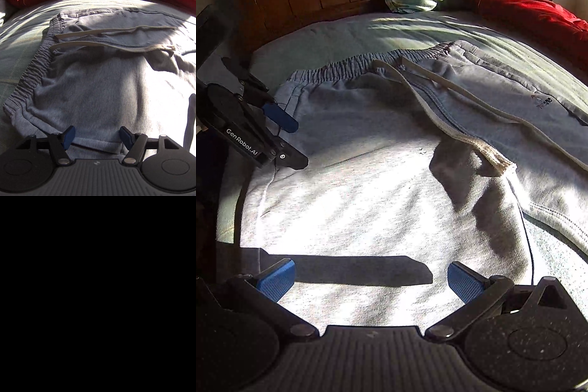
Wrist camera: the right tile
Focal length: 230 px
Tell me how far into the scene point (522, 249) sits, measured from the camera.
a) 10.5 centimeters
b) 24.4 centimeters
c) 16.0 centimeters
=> c)
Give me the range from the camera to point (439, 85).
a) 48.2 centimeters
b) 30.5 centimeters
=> b)
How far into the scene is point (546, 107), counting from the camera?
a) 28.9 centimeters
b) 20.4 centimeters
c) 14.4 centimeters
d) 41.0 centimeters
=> a)
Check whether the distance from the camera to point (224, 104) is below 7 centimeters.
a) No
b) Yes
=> a)
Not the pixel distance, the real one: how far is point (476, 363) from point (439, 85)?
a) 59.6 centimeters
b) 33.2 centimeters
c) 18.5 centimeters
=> b)
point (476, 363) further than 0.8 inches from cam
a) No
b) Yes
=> b)
